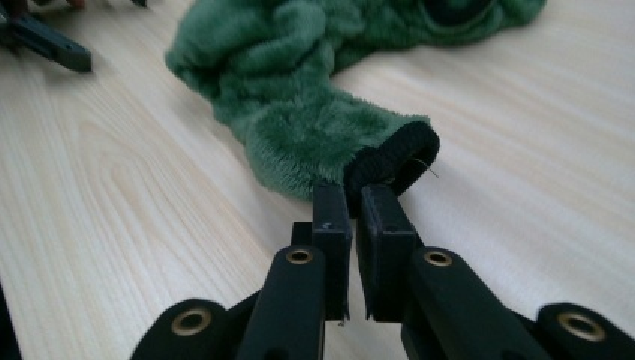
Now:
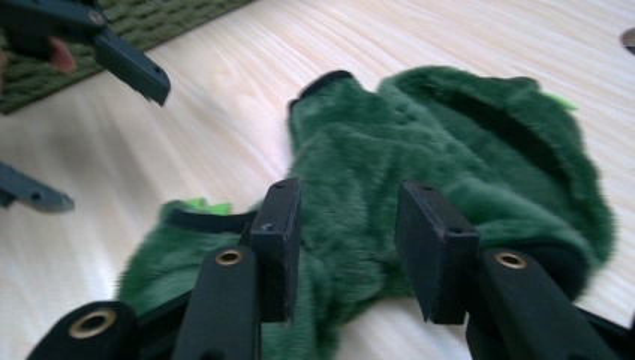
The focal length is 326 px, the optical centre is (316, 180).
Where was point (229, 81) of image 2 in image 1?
out of view
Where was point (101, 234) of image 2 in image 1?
[136, 63]
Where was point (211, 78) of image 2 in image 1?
out of view
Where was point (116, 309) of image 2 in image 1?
on the gripper
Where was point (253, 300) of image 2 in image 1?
on the gripper
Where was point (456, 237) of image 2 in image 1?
on the gripper
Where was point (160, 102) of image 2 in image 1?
out of view
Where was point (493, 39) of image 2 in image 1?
out of view
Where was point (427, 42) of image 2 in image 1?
out of view
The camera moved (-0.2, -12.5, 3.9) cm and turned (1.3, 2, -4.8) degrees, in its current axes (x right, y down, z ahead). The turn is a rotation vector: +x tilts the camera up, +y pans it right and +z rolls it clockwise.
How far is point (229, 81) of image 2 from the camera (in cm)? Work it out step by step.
Match in image 1: out of view, so can't triangulate
Depth ≈ 26.3 cm
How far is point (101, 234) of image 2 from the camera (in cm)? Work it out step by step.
Match in image 1: (136, 63)
Lens distortion: small
With the camera's turn undone = (136, 63) rotated by (-1.3, -2, 4.8) degrees = (133, 54)
Shift in y = 54 − 234 = -180 px
Pixels from centre = 54 − 180 = -126 px
Depth = (focal length × move down − pixels from centre × move ahead) ÷ shift = (326 × (-12.5) − (-126) × 3.9) ÷ (-180) = (-4075 − (-491.4)) ÷ (-180) = -3583.6 ÷ (-180) = 19.9 cm
